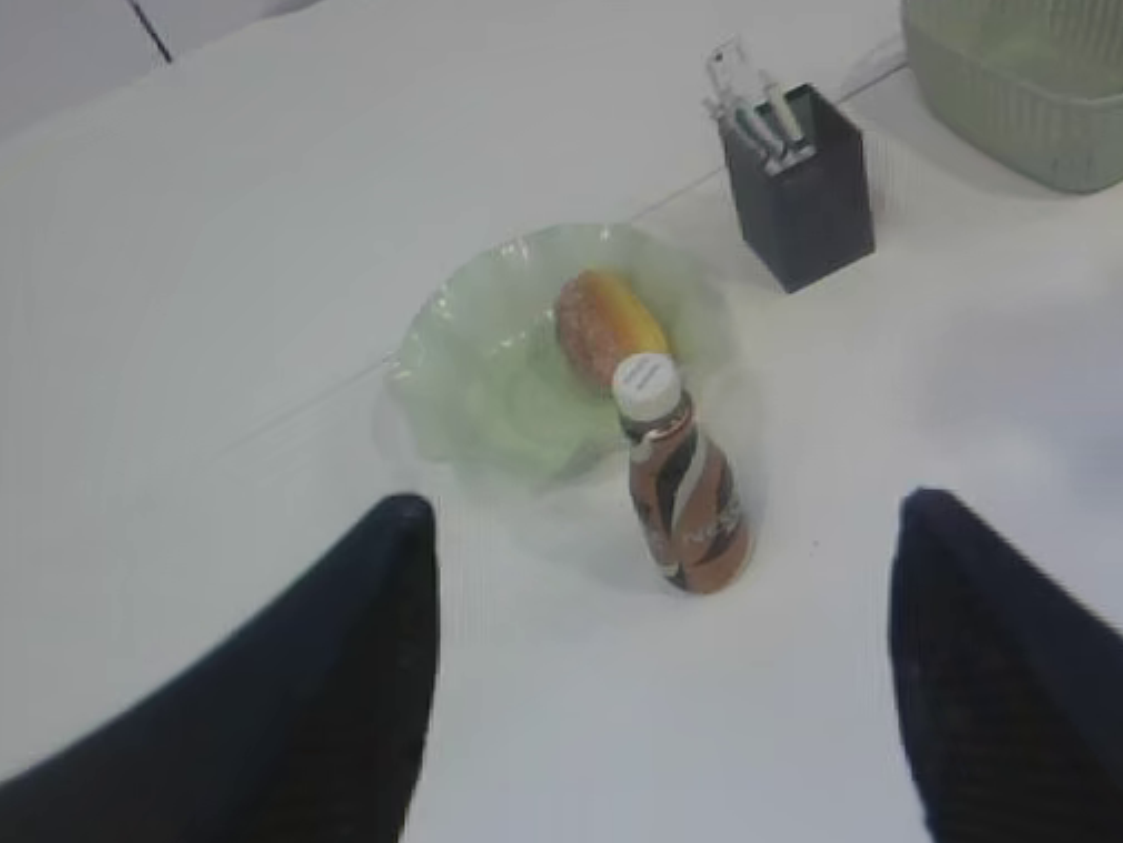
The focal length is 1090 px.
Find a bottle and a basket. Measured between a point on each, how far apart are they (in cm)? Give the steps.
Bottle: pixel (681, 479), depth ≈ 55.3 cm
Basket: pixel (1068, 56), depth ≈ 85.6 cm
Gap across the image ≈ 41.5 cm
Depth gap = 85.6 − 55.3 = 30.3 cm
Straight-line distance = √(gap across the image² + depth gap²) = √(41.5² + 30.3²) = 51.4 cm
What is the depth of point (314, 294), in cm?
88.0
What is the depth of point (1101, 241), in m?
0.737
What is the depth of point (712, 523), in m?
0.578
